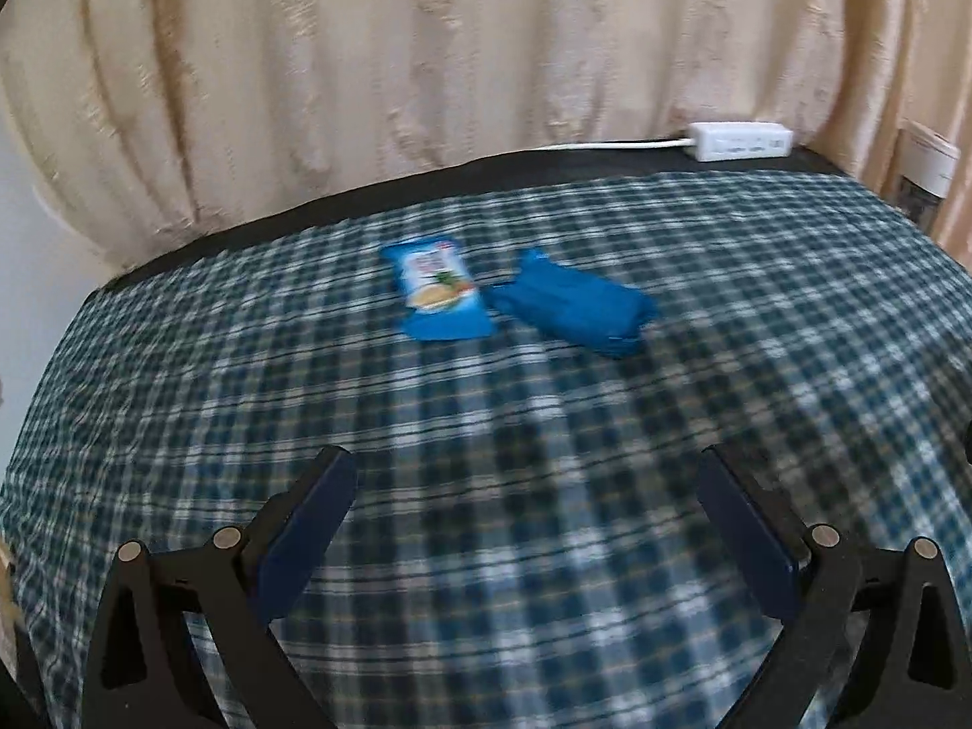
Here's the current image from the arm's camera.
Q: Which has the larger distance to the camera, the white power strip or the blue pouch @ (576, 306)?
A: I think the white power strip.
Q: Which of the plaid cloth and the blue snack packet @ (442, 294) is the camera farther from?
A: The blue snack packet, I'd say.
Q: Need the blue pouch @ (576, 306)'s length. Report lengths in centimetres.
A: That's around 8.3cm.
